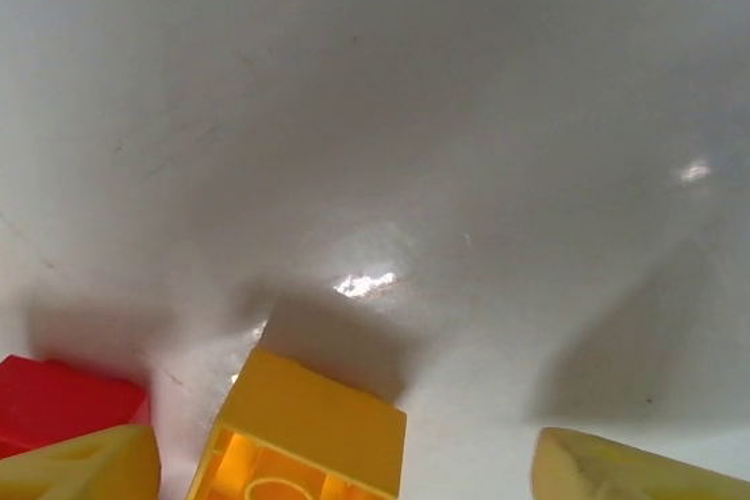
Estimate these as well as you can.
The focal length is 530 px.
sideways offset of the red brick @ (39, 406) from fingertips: 2.4 in left.
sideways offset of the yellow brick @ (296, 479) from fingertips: 0.4 in left.
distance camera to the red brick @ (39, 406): 4.1 in.
